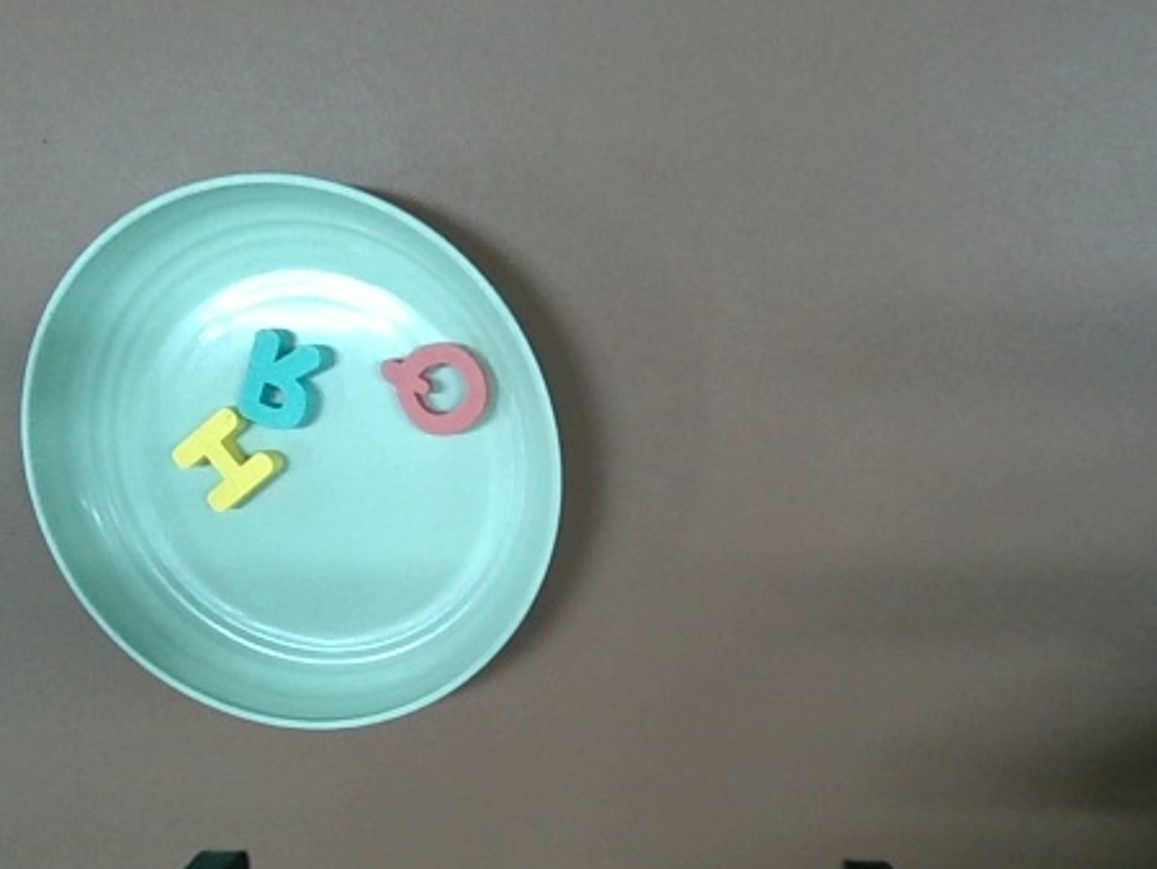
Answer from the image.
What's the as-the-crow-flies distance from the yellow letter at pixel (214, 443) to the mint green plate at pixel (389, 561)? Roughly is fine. 8 centimetres
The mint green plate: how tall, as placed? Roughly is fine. 2 centimetres
